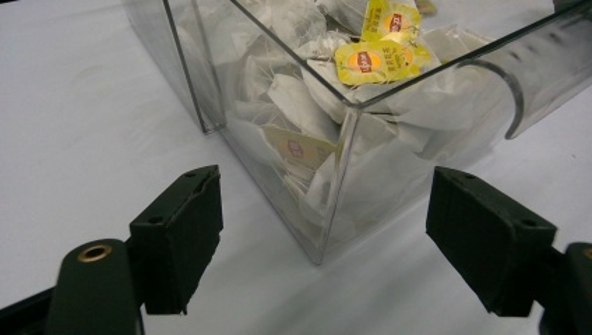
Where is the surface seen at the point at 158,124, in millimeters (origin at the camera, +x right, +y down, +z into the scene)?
(-93, -29, 204)

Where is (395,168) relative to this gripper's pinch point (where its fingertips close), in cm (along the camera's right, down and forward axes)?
(2.9, -0.7, 0.3)

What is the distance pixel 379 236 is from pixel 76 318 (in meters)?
0.130

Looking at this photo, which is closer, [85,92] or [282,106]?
[282,106]

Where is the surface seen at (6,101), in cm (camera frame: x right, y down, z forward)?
(-21.0, -4.8, 21.9)

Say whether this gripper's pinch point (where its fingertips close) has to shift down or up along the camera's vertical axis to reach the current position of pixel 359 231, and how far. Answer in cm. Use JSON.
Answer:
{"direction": "down", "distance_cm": 2.3}

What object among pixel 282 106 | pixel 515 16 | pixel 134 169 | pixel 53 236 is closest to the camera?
pixel 282 106

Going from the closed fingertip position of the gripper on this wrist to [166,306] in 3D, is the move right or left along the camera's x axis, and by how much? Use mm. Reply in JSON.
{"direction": "left", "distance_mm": 40}

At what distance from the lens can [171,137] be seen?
19.7cm

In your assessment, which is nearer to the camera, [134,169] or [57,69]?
[134,169]

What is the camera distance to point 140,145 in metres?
0.192

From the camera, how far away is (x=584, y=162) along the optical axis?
0.185 m

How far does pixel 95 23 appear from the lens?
296 millimetres

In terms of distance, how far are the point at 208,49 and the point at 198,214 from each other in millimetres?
109

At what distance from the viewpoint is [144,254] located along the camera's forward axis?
67mm

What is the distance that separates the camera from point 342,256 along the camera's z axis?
0.478 ft

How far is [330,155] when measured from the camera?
0.112 meters

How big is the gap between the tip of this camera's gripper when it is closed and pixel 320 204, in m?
0.006

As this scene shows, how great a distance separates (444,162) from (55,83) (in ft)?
0.921

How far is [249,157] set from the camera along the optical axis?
0.522 ft

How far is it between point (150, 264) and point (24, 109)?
22.5cm

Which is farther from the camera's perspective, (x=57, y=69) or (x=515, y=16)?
(x=515, y=16)

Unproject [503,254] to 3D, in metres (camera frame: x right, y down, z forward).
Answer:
(0.046, 0.019, 0.067)

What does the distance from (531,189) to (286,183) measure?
146mm

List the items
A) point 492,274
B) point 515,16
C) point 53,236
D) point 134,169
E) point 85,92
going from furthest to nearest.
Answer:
point 515,16, point 85,92, point 134,169, point 53,236, point 492,274

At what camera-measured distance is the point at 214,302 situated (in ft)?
0.433

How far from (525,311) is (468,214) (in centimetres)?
2.4
